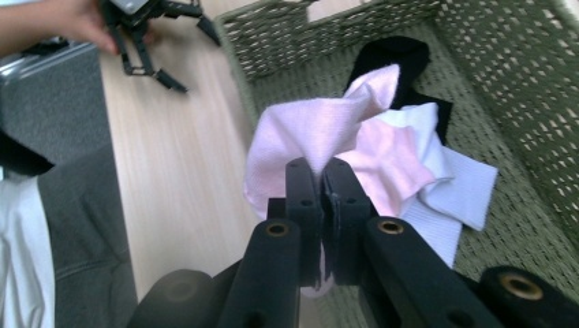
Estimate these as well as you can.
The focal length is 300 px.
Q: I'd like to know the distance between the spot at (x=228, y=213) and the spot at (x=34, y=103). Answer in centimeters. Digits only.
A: 135.8
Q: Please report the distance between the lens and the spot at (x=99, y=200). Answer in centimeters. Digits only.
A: 43.7
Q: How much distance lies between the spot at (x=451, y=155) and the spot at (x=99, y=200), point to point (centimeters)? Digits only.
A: 47.3
